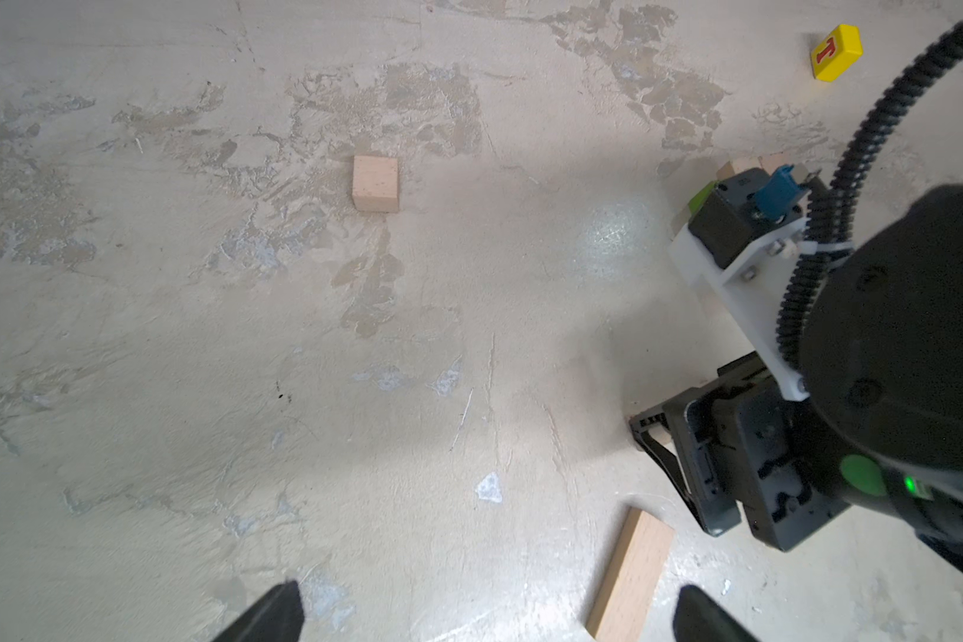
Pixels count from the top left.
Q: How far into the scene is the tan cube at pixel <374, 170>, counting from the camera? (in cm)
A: 27.0 centimetres
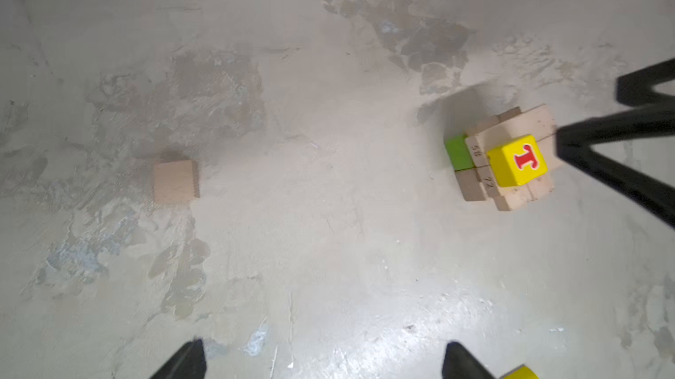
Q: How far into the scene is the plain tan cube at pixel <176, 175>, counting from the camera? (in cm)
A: 23.5 centimetres
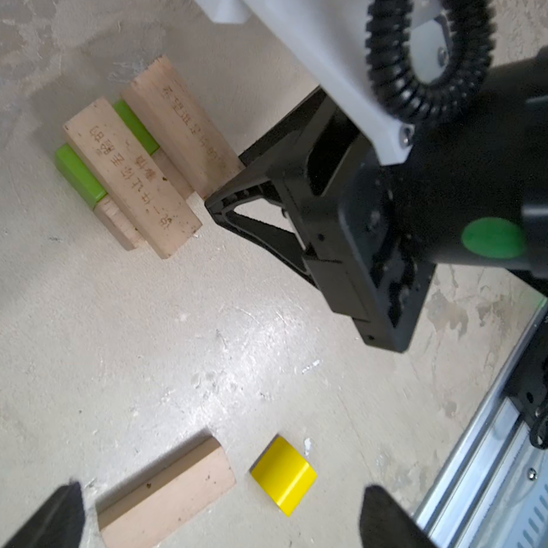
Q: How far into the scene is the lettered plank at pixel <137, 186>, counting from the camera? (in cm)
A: 18.9 centimetres
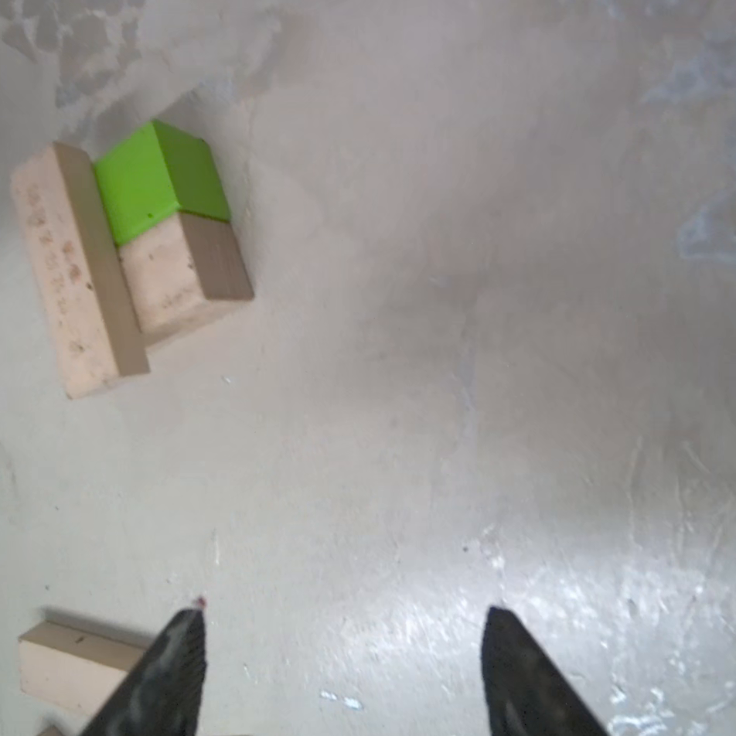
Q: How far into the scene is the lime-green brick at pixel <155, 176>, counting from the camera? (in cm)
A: 17.0 centimetres
